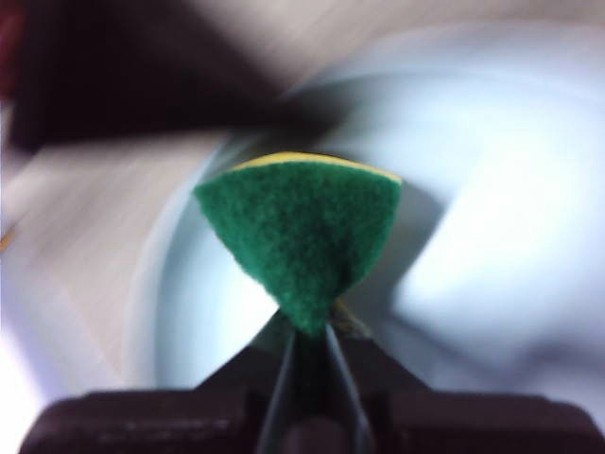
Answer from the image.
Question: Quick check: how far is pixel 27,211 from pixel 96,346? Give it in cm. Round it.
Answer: 15

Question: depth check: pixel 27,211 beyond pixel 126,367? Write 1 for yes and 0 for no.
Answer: 1

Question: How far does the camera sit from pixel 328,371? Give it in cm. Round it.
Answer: 10

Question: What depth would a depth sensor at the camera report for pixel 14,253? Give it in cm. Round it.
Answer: 34

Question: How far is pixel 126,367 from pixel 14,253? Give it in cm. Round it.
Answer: 16

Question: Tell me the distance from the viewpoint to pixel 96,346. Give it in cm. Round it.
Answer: 28

